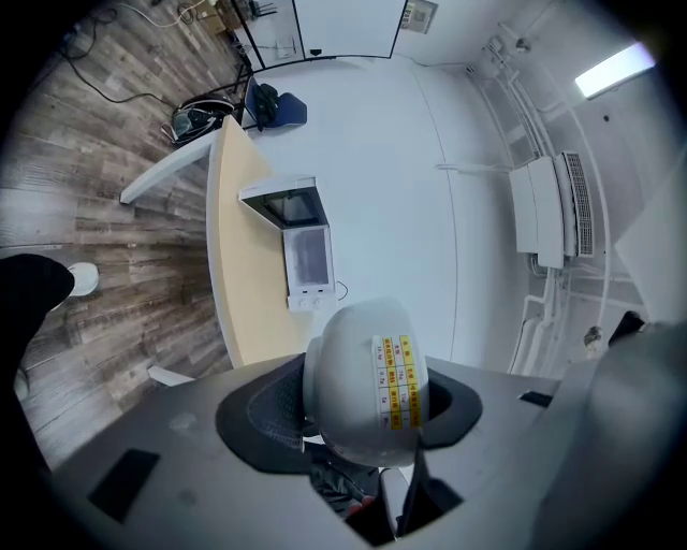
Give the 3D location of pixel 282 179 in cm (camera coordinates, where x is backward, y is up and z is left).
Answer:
(-38.6, 25.4, 16.9)

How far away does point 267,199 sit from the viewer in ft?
1.41

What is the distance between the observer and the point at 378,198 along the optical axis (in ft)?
4.12

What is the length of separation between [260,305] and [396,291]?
1.11m

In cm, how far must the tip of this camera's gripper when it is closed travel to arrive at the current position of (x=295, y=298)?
67.6

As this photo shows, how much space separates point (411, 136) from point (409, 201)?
2.206 ft

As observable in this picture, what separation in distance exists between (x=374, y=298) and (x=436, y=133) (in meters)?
1.73

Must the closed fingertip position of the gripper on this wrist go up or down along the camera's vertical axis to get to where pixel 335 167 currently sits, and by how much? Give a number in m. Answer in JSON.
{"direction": "up", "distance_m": 0.953}

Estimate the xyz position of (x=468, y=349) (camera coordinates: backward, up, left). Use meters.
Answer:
(-1.452, -0.846, -1.370)

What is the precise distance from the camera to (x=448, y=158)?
1213mm

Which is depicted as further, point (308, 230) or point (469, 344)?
point (469, 344)

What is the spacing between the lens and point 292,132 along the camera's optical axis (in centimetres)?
116.9

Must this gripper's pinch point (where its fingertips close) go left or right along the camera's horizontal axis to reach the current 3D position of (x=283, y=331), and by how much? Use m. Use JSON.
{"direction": "left", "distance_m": 0.290}

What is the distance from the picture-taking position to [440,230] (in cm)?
129.6

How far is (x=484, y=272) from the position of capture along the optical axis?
1.35 meters

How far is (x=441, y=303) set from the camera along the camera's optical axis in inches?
54.14

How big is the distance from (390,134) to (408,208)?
736mm

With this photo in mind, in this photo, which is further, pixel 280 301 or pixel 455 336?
pixel 455 336

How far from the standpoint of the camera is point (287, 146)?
3.889 ft

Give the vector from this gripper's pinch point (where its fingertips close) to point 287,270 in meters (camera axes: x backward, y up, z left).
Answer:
(-0.662, 0.071, 0.294)

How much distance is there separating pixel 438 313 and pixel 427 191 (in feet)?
3.66

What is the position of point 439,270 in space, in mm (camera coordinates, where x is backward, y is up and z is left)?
(-1338, 32, -846)

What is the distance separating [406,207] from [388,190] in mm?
211

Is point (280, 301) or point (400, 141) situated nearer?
point (280, 301)

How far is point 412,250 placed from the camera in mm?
1313
